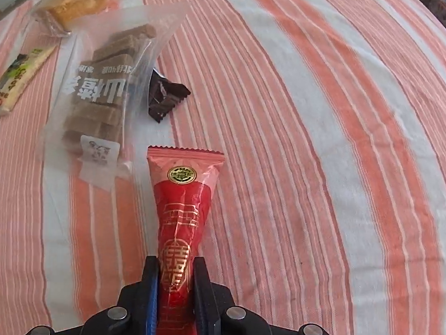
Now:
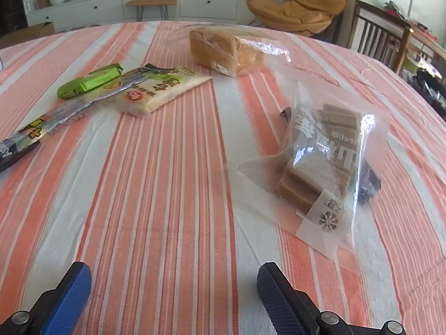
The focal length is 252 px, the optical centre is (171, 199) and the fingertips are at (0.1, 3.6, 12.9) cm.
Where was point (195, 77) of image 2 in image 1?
[40, 56]
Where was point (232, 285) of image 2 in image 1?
[40, 229]
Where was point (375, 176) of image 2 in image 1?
[173, 85]
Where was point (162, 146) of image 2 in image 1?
[15, 135]
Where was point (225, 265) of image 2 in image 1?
[37, 214]
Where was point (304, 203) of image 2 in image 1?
[79, 149]
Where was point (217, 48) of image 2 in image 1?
[47, 22]
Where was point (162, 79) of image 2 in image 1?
[15, 74]
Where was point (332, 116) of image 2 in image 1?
[106, 50]
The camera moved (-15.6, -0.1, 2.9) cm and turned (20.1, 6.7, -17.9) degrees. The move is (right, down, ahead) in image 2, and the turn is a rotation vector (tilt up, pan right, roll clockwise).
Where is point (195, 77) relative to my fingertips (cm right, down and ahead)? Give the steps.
In image 1: (40, 56)
Lens distortion: too large to triangulate
Depth ≈ 22.7 cm
Right of the camera ≈ 2.4 cm
Down from the camera ≈ -11.9 cm
From the fingertips = (right, down, depth) - fingertips = (2.4, -11.9, 22.7) - (0.1, 3.6, 12.9) = (2.3, -15.5, 9.8) cm
Would closing now pinch that exact spot? no
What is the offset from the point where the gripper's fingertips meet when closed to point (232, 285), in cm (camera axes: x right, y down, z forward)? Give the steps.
In image 1: (40, 229)
Lens distortion: too large to triangulate
Depth ≈ 11.6 cm
Right of the camera ≈ 3.0 cm
Down from the camera ≈ 4.2 cm
From the fingertips = (right, down, depth) - fingertips = (3.0, 4.2, 11.6) - (0.1, 3.6, 12.9) = (2.9, 0.6, -1.3) cm
Would closing now pinch that exact spot? maybe
